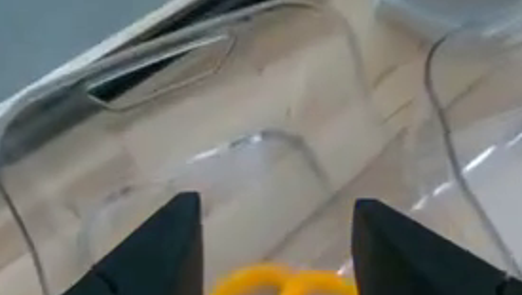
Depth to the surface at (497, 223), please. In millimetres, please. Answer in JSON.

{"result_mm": 360}

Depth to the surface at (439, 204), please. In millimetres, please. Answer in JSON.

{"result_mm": 364}

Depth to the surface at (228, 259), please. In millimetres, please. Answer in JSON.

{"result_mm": 343}

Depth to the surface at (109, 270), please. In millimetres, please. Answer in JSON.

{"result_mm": 75}

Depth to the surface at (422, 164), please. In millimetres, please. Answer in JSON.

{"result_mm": 375}

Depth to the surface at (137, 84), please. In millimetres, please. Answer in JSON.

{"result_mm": 391}

